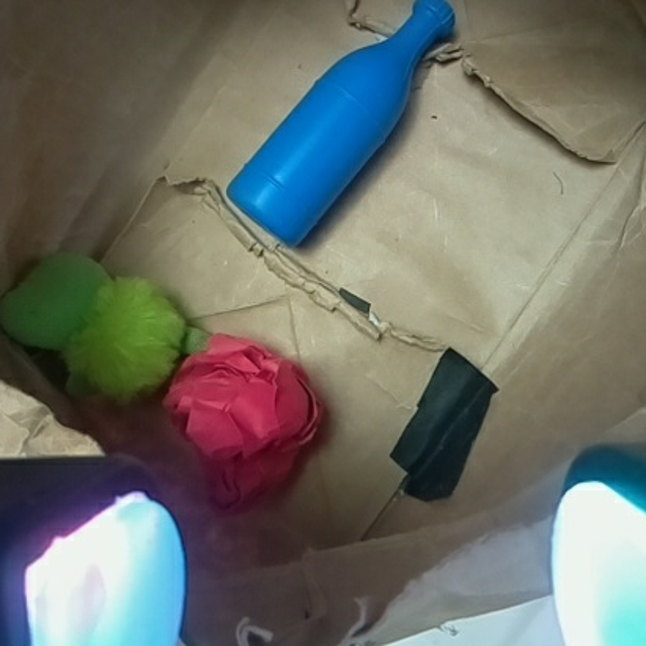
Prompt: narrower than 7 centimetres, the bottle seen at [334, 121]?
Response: Yes.

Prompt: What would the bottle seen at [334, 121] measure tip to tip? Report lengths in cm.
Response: 11.0 centimetres or so.

